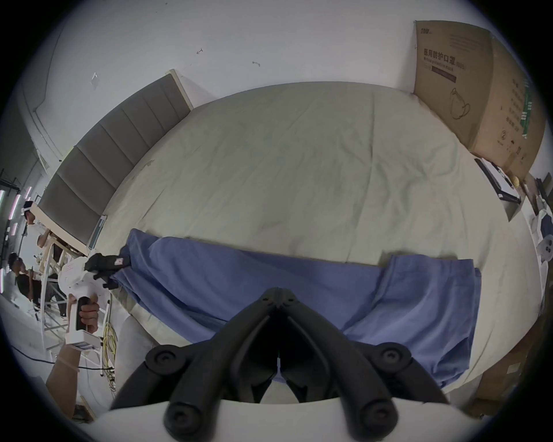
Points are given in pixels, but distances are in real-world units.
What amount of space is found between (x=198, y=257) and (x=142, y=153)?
888mm

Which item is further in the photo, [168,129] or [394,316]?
[168,129]

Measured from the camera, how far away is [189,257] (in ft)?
0.772

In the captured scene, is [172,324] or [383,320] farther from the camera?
[172,324]

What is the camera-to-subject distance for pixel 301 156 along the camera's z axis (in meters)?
0.320

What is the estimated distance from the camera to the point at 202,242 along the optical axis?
0.251 m

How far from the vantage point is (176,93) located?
759 millimetres

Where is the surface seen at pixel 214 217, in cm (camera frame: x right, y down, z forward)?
(-11.2, -0.7, 28.3)

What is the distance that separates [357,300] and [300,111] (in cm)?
53.1

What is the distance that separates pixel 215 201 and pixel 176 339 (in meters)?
0.260

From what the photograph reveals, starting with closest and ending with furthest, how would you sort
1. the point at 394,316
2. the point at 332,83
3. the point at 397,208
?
the point at 394,316
the point at 397,208
the point at 332,83

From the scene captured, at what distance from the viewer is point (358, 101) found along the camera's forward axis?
0.445m

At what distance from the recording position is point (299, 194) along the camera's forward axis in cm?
26.9

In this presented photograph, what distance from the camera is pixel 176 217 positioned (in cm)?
30.9

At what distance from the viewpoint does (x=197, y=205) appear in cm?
31.0

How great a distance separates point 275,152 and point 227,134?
8.77 inches

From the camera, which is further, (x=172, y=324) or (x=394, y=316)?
(x=172, y=324)

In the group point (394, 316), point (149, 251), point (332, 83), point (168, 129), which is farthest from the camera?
point (168, 129)

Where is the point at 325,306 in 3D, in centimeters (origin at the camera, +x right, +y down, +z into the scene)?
(5.5, 9.6, 16.5)

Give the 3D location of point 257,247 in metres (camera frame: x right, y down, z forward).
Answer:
(-0.028, 0.038, 0.236)

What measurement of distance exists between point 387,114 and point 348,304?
0.562 meters

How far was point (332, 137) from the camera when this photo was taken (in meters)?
0.339

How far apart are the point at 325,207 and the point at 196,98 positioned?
1.278 metres
